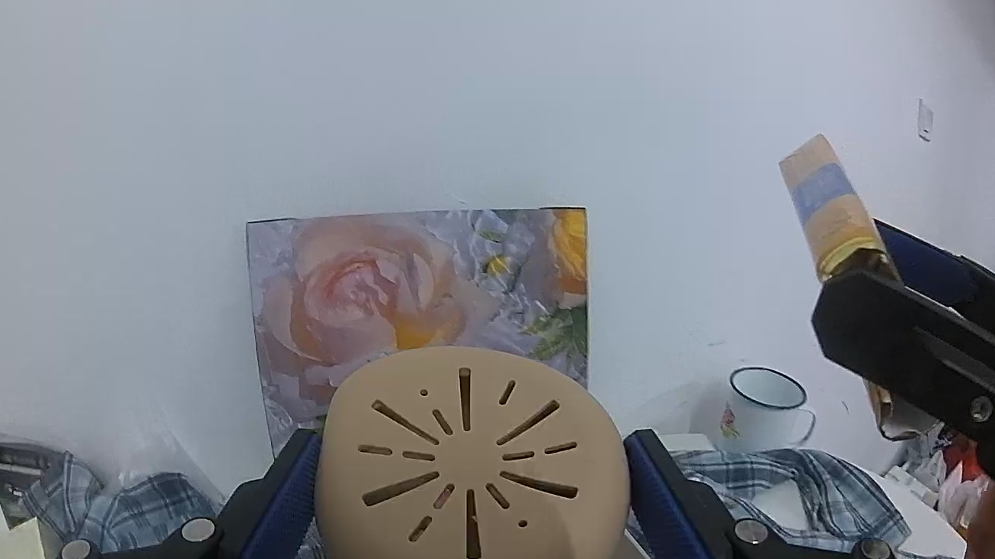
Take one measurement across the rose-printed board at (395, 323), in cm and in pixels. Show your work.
True size ≈ 29.1 cm
Edges: (256, 336), (586, 307)
Size in the image = √((586 - 256)² + (336 - 307)²) = 331 px
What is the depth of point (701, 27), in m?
0.415
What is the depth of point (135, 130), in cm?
29.8
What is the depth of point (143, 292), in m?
0.342
